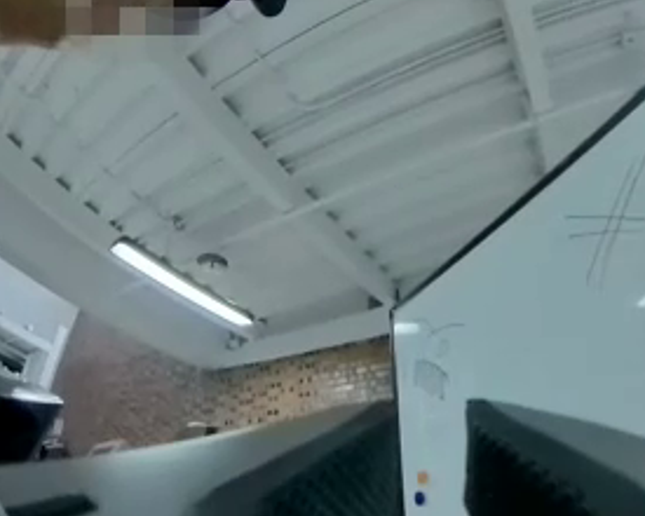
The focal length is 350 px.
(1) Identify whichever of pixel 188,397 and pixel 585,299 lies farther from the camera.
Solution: pixel 188,397
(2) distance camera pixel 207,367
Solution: 412 centimetres
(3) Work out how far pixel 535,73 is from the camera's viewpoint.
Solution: 121 centimetres
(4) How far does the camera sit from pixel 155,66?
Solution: 148 centimetres
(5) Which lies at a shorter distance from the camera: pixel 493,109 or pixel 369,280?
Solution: pixel 493,109
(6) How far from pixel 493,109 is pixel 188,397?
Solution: 421 centimetres
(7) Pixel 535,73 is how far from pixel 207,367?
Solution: 417 centimetres
